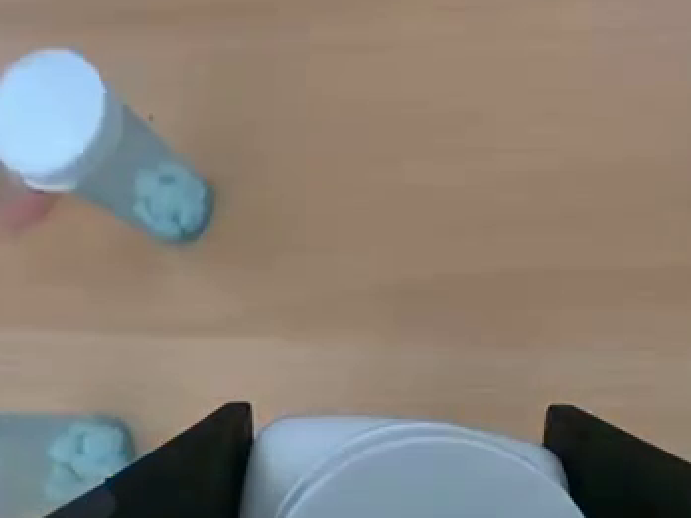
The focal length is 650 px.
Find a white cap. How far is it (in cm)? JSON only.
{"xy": [52, 112], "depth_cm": 12.7}
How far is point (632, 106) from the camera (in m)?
0.170
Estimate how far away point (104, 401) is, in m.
0.185
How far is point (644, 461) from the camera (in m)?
0.084
